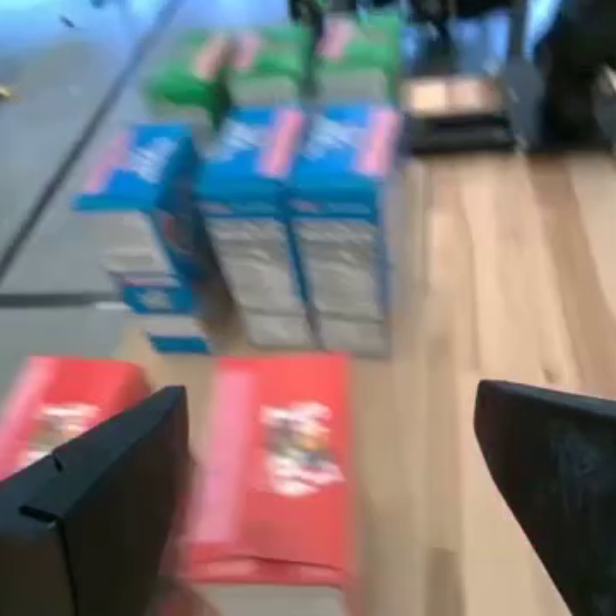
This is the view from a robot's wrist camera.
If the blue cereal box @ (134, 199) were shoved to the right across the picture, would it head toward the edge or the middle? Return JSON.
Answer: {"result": "the middle"}
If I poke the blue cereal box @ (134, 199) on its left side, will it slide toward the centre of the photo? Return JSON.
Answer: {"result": "yes"}
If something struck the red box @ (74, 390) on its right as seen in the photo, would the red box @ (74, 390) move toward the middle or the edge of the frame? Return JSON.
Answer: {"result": "the edge"}
